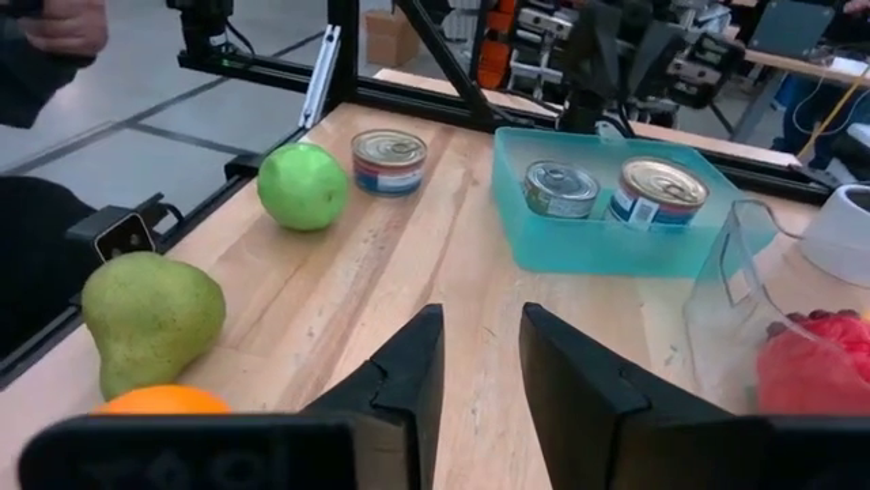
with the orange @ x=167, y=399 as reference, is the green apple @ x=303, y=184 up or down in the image up
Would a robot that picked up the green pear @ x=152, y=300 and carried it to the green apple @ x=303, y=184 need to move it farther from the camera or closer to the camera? farther
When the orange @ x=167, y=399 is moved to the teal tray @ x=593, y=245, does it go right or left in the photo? right
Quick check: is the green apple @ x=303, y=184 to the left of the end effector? yes
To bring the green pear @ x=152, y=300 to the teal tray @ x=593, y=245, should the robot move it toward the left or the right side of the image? right
